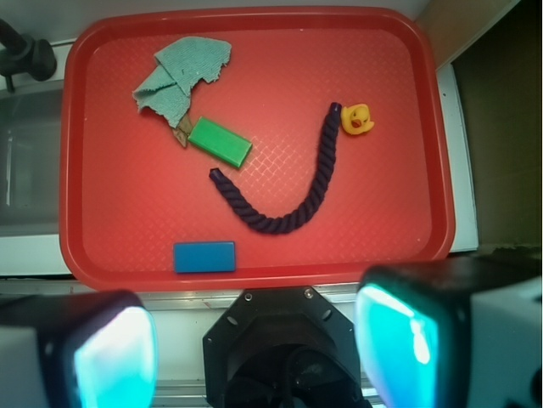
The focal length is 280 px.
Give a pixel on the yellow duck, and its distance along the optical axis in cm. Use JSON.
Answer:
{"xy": [357, 118], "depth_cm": 28.6}

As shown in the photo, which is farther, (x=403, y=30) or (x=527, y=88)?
(x=403, y=30)

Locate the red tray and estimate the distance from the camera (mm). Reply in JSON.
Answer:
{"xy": [254, 277], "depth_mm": 269}

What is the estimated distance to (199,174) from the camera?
0.29 metres

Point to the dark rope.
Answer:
[292,222]

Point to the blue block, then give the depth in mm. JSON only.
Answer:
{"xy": [204, 257], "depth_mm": 273}

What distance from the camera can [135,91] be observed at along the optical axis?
0.946 feet

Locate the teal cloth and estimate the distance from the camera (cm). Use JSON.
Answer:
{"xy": [180, 76], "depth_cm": 28.9}

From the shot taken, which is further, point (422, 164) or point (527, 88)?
point (422, 164)

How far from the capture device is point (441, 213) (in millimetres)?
282

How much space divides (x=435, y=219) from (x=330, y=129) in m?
0.15

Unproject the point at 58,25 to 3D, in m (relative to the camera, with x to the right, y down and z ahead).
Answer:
(-0.227, -0.206, 0.288)

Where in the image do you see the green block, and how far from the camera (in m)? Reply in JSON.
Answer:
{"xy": [220, 142], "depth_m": 0.285}

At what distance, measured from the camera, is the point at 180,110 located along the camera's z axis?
0.945 feet

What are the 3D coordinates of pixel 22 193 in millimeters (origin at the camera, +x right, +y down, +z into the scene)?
(-262, -16, 292)

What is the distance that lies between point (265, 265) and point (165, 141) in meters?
0.17

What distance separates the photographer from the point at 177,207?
288 mm

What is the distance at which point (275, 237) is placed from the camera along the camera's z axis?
0.29 meters

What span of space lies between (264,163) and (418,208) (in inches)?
6.71

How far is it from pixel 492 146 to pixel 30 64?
0.50 m

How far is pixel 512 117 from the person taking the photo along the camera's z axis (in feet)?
0.80

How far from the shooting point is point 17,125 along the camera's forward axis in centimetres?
29.6
